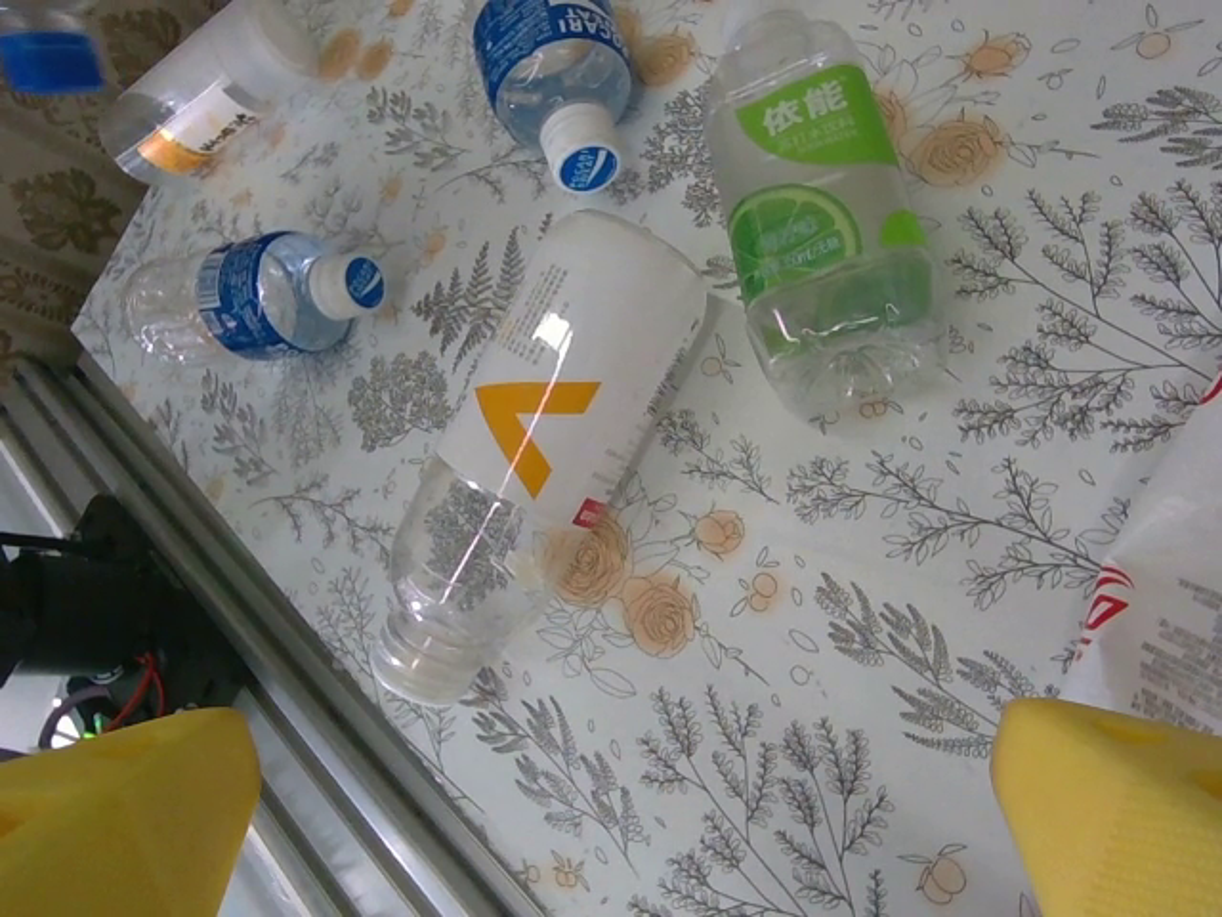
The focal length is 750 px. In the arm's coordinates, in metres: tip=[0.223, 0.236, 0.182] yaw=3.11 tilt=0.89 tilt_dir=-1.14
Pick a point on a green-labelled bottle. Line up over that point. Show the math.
Green-labelled bottle: pixel (820, 209)
Going straight down, the gripper lands at: (880, 718)
Error right in the image ≈ 0.012 m (measured in the arm's xy plane; from this camera angle, the point appears left of the landing spot)
Error up in the image ≈ 0.144 m
Image right, in the arm's axes = (cos(yaw), sin(yaw)) = (cos(3.11), sin(3.11)) = (-1.000, 0.032)
Image up, in the arm's axes = (-sin(yaw), cos(yaw)) = (-0.032, -1.000)
Move = error right × image right + error up × image up = 0.012 × (-1.000, 0.032) + 0.144 × (-0.032, -1.000) = (-0.017, -0.144) m
Goal = tip + move = (0.223, 0.236) + (-0.017, -0.144) = (0.206, 0.092) m
Length of the move = √((-0.017)² + (-0.144)²) = 0.145 m
Lined up before the move (within 0.02 m)? 0.145 ≥ 0.02, so no
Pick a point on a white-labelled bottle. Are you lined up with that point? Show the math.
White-labelled bottle: pixel (545, 411)
Going straight down, the gripper lands at: (880, 718)
Error right in the image ≈ -0.083 m
Error up in the image ≈ 0.098 m
Image right, in the arm's axes = (cos(yaw), sin(yaw)) = (cos(3.11), sin(3.11)) = (-1.000, 0.032)
Image up, in the arm's axes = (-sin(yaw), cos(yaw)) = (-0.032, -1.000)
Move = error right × image right + error up × image up = -0.083 × (-1.000, 0.032) + 0.098 × (-0.032, -1.000) = (0.080, -0.101) m
Goal = tip + move = (0.223, 0.236) + (0.080, -0.101) = (0.303, 0.135) m
Length of the move = √(0.080² + (-0.101)²) = 0.129 m
Lined up (within 0.02 m)? 0.129 ≥ 0.02, so no
